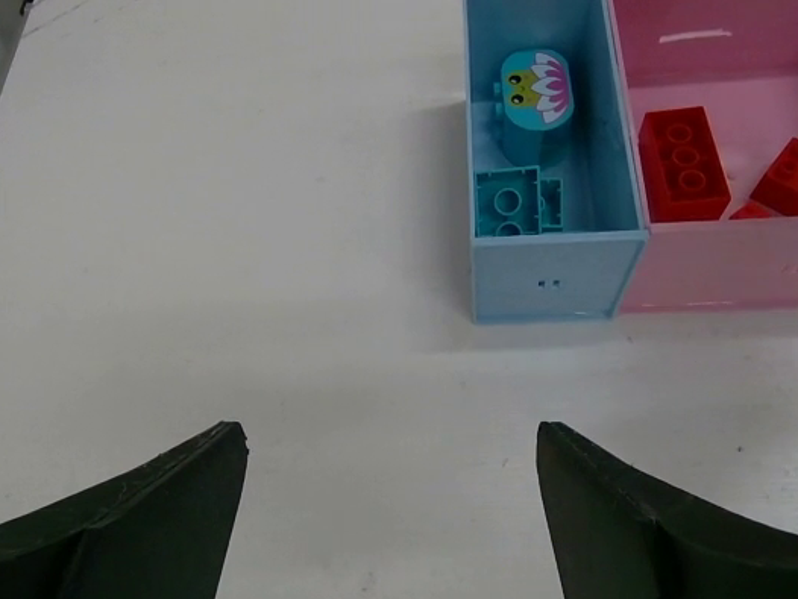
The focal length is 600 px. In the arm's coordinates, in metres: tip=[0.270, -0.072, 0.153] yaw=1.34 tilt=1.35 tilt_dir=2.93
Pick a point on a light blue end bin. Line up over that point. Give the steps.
Light blue end bin: pixel (549, 281)
Where the gripper would land: (430, 538)
Offset right in the picture ≈ 0.063 m
Offset up in the picture ≈ 0.109 m
Picture right, in the arm's axes = (cos(yaw), sin(yaw)) = (cos(1.34), sin(1.34)) = (0.229, 0.973)
Picture up, in the arm's axes = (-sin(yaw), cos(yaw)) = (-0.973, 0.229)
Move = offset right * picture right + offset up * picture up = 0.063 * (0.229, 0.973) + 0.109 * (-0.973, 0.229) = (-0.092, 0.086) m
Target = tip + move = (0.270, -0.072) + (-0.092, 0.086) = (0.178, 0.014) m
Length of the move = sqrt((-0.092)^2 + 0.086^2) = 0.126 m
Lined up before moving (within 0.02 m)? 0.126 >= 0.02, so no
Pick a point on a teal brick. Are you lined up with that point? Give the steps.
Teal brick: pixel (515, 203)
Where the gripper would land: (430, 538)
Offset right in the picture ≈ 0.050 m
Offset up in the picture ≈ 0.151 m
Picture right, in the arm's axes = (cos(yaw), sin(yaw)) = (cos(1.34), sin(1.34)) = (0.229, 0.973)
Picture up, in the arm's axes = (-sin(yaw), cos(yaw)) = (-0.973, 0.229)
Move = offset right * picture right + offset up * picture up = 0.050 * (0.229, 0.973) + 0.151 * (-0.973, 0.229) = (-0.135, 0.083) m
Target = tip + move = (0.270, -0.072) + (-0.135, 0.083) = (0.135, 0.011) m
Length of the move = sqrt((-0.135)^2 + 0.083^2) = 0.158 m
Lined up (within 0.02 m)? 0.158 >= 0.02, so no
